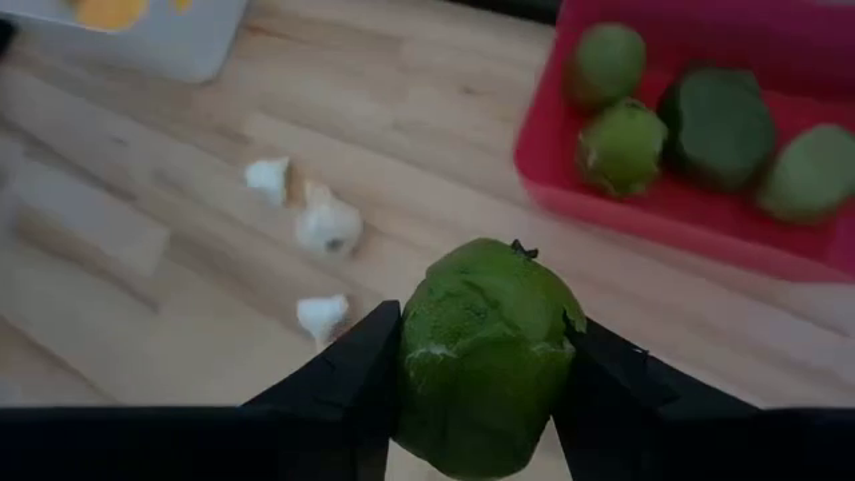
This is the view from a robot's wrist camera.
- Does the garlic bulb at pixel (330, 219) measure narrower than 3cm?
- no
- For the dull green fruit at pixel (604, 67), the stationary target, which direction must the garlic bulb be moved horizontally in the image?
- right
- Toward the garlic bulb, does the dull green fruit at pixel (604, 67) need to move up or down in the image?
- down
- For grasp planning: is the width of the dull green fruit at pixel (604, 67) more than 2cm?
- yes
